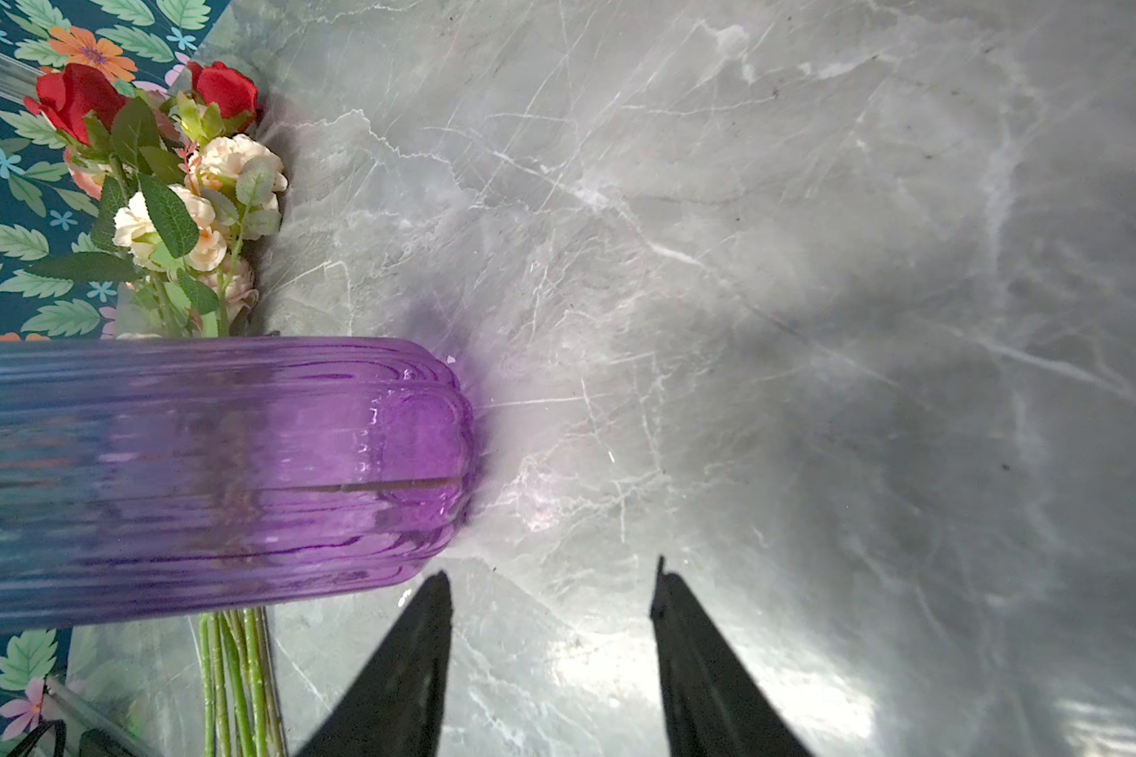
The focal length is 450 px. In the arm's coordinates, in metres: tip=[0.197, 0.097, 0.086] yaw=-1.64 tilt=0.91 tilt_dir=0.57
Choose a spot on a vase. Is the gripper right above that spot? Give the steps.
Vase: pixel (151, 481)
Spot straight below the gripper: (679, 539)
Gap right in the picture ≈ -0.136 m
Gap up in the picture ≈ 0.019 m
Picture right, in the arm's axes = (cos(yaw), sin(yaw)) = (cos(-1.64), sin(-1.64)) = (-0.069, -0.998)
Picture up, in the arm's axes = (-sin(yaw), cos(yaw)) = (0.998, -0.069)
Move = gap right × picture right + gap up × picture up = -0.136 × (-0.069, -0.998) + 0.019 × (0.998, -0.069) = (0.028, 0.134) m
Goal = tip + move = (0.197, 0.097) + (0.028, 0.134) = (0.225, 0.231) m
Length of the move = √(0.028² + 0.134²) = 0.137 m
Lined up (within 0.02 m)? 0.137 ≥ 0.02, so no
